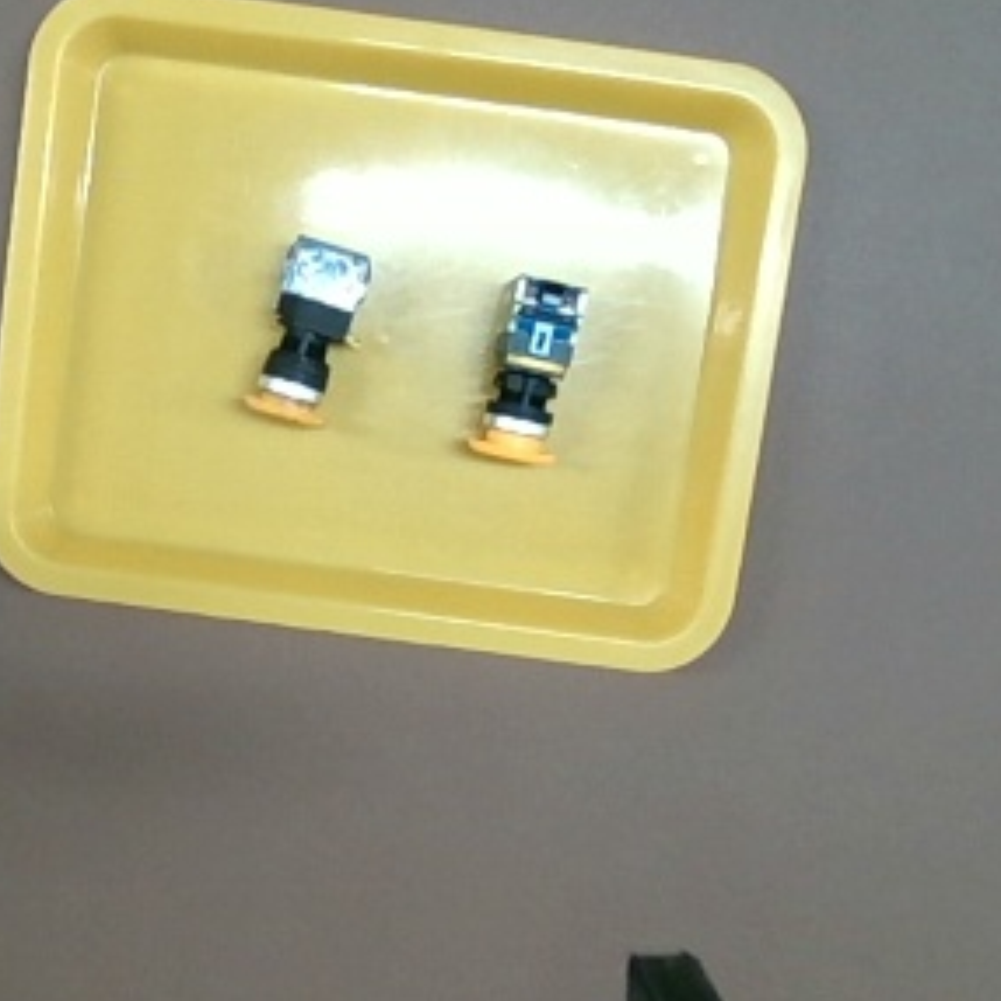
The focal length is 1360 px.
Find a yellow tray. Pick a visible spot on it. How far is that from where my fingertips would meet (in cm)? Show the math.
Where the fingertips would meet: at (230, 981), depth ≈ 16.4 cm
Yellow tray: at (208, 131), depth ≈ 60.2 cm
Ahead = object depth - fingertip depth = 60.2 - 16.4 = 43.8 cm
Right of the fingertips ≈ -3.9 cm
Down from the fingertips ≈ -21.9 cm
Distance = √(ahead² + right² + down²) = √(43.8² + (-3.9)² + (-21.9)²) = 49.1 cm
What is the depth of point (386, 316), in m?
0.610
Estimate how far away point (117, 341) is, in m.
0.613
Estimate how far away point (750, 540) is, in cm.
61.6
